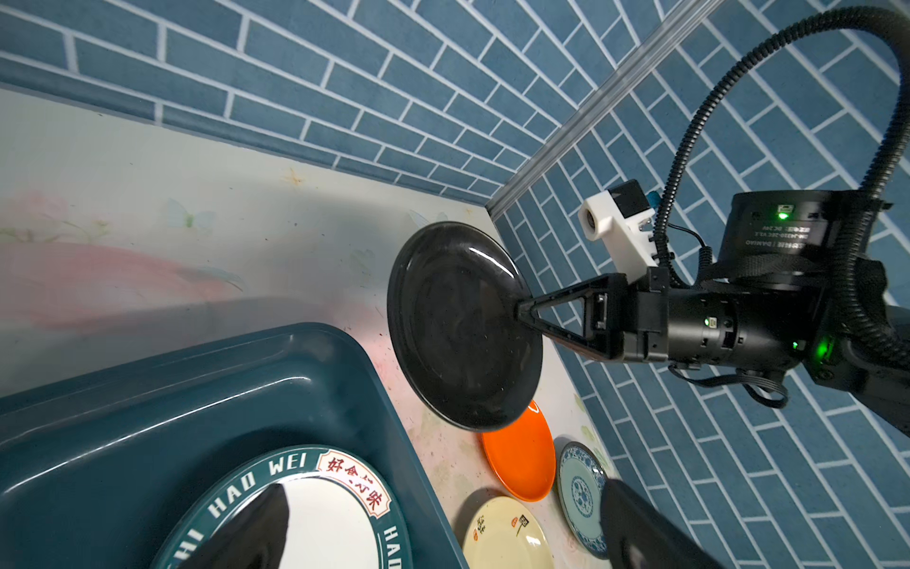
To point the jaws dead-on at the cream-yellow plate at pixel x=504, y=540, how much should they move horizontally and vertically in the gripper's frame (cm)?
7.8 centimeters to the right, 31.9 centimeters down
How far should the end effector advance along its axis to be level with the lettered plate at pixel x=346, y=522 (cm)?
11.4 centimeters
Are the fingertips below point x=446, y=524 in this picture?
no
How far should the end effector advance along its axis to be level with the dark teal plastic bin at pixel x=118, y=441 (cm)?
10.1 centimeters
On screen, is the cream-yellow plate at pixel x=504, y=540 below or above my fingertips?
below
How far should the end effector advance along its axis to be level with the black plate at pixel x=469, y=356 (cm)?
13.9 centimeters
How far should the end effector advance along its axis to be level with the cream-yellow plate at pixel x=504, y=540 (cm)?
16.8 centimeters
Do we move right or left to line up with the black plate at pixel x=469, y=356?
right
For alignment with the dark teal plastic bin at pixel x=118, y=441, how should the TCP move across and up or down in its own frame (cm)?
22.3 centimeters to the left, 8.6 centimeters down
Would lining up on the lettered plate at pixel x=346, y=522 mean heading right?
no
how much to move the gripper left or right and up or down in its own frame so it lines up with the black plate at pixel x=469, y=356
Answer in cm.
2.3 centimeters to the right, 4.9 centimeters down
